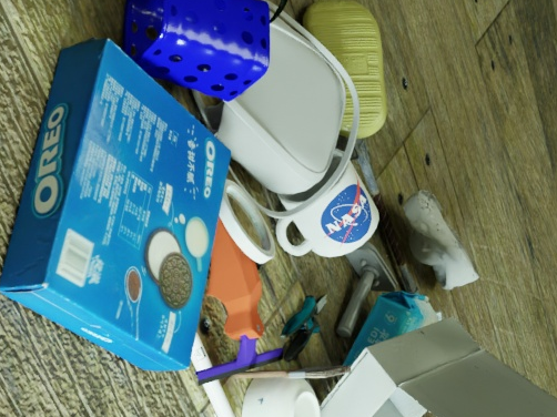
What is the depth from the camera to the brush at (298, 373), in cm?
103.3
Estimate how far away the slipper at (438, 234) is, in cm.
144.8
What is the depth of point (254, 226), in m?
1.028
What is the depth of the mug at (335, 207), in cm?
118.3
